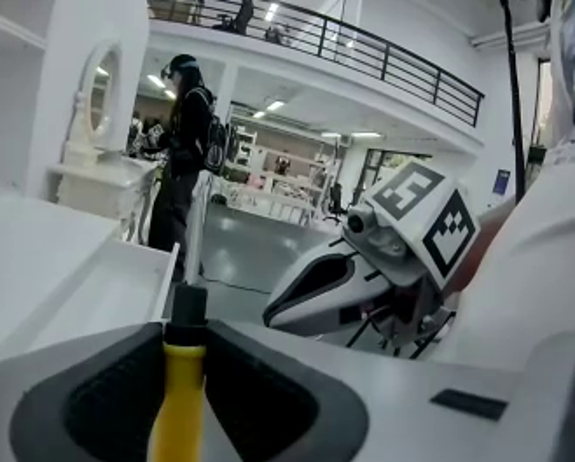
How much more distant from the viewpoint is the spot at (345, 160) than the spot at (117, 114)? It's 4.61 m farther away.
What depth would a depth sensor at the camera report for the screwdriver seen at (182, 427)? Roughly 0.10 m.
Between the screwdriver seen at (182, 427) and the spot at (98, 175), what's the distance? My estimate is 1.43 m.
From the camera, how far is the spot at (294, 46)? Around 4.09 m.
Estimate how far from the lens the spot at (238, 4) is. Depth: 3.67 m.
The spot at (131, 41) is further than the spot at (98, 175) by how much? Close to 0.46 m.
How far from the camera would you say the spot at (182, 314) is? Its depth is about 0.10 m.
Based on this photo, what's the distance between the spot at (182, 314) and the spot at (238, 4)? They're about 5.39 m apart.
